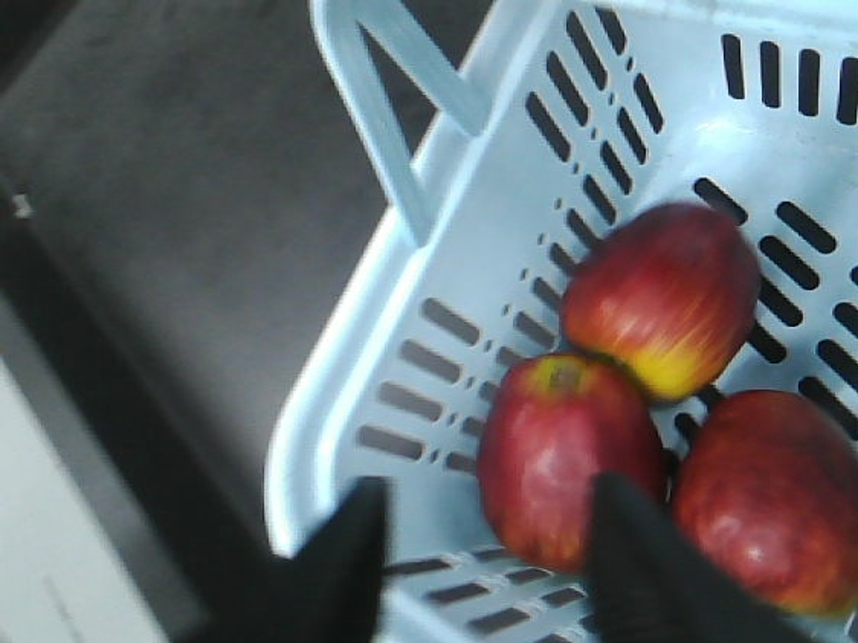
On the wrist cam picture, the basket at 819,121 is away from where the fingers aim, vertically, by 4 centimetres up.
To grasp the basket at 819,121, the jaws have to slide right.
